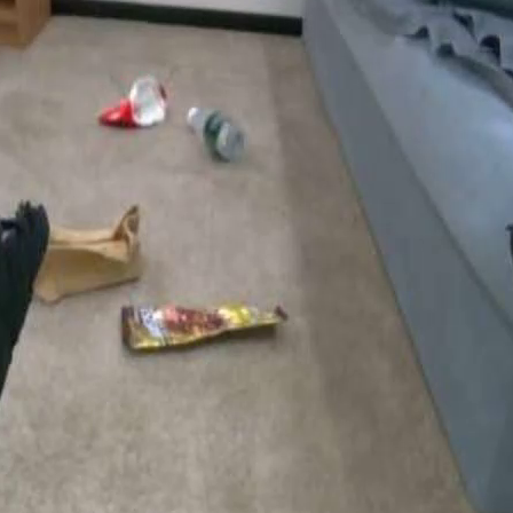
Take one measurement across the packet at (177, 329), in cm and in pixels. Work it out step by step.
Physical span ≈ 20.6 cm
Edges: (121, 329), (273, 329)
Span in the image = 273 - 121 = 152 px
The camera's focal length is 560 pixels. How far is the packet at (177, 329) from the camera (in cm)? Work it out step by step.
Distance from the camera = focal length · physical span / span in the image = 560 · 20.6 / 152 = 75.9 cm
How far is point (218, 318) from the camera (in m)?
0.76
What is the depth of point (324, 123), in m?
1.34
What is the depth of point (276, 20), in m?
1.86
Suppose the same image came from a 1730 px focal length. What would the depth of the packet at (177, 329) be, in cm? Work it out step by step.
Distance from the camera = focal length · physical span / span in the image = 1730 · 20.6 / 152 = 234.5 cm
